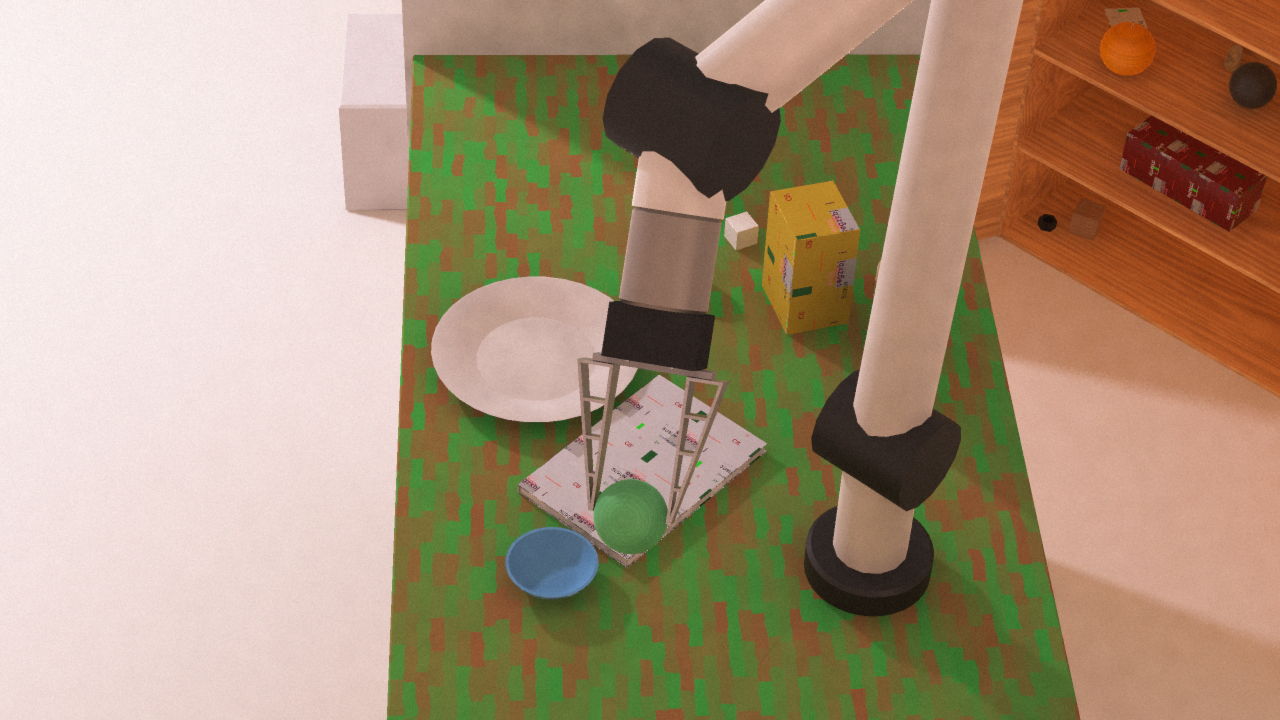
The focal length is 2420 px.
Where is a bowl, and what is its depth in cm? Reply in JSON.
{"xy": [551, 562], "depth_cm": 225.4}
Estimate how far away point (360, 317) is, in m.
3.631
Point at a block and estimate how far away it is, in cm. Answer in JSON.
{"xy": [741, 230], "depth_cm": 256.5}
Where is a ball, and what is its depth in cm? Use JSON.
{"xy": [630, 516], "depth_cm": 179.8}
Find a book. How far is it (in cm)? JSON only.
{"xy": [644, 459], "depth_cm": 234.2}
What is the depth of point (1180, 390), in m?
3.575
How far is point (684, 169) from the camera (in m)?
1.769
